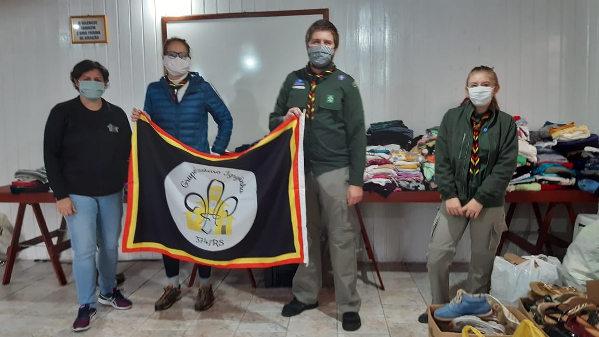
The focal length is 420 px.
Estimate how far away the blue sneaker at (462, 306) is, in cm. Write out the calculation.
Opposite edges: (434, 312), (490, 305)
True size across the line of sight ≈ 26.6 cm
Size in the image = √((490 - 434)² + (312 - 305)²) = 56 px
Depth = focal length · true size / size in the image = 420 · 26.6 / 56 = 199.5 cm
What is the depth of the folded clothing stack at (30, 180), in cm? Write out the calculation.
Opposite edges: (10, 186), (48, 183)
True size across the line of sight ≈ 29.1 cm
Size in the image = √((48 - 10)² + (186 - 183)²) = 38 px
Depth = focal length · true size / size in the image = 420 · 29.1 / 38 = 321.6 cm
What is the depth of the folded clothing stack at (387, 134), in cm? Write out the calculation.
Opposite edges: (366, 131), (413, 135)
True size across the line of sight ≈ 37.0 cm
Size in the image = √((413 - 366)² + (135 - 131)²) = 47 px
Depth = focal length · true size / size in the image = 420 · 37.0 / 47 = 330.6 cm
